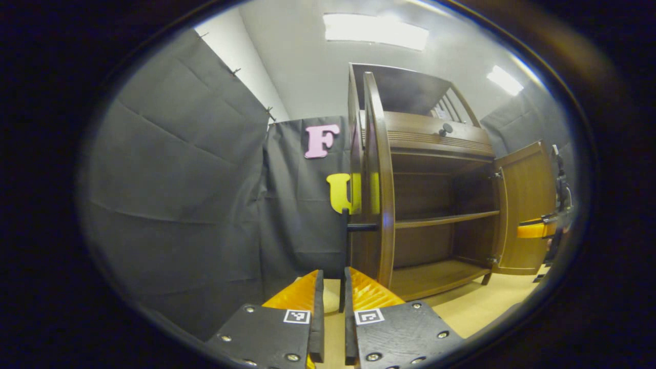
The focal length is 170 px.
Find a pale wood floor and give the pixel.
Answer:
(476, 312)

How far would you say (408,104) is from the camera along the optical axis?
0.860 ft
